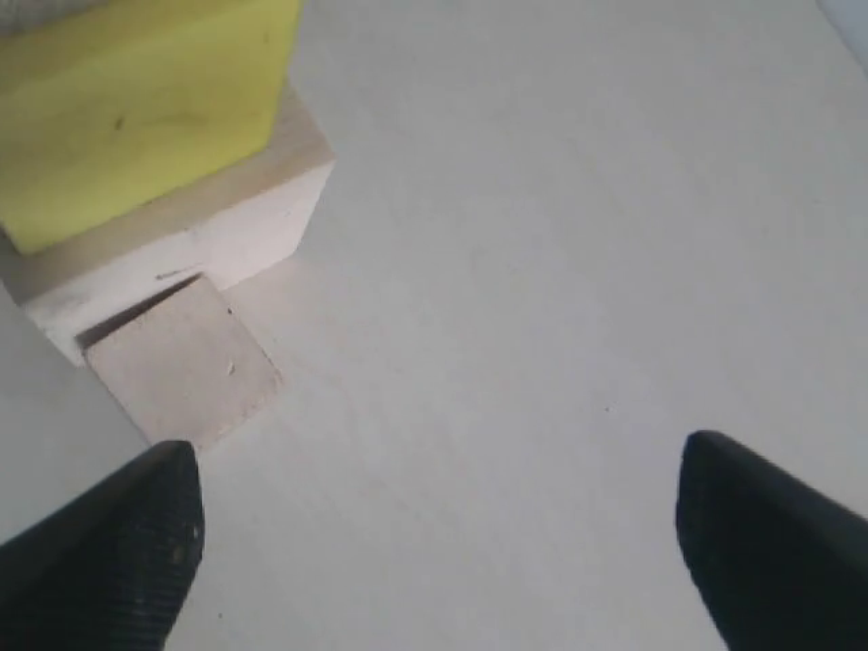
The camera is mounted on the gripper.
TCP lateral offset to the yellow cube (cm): left 5.1
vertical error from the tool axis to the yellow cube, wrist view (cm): up 6.6
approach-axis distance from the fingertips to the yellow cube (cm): 1.6
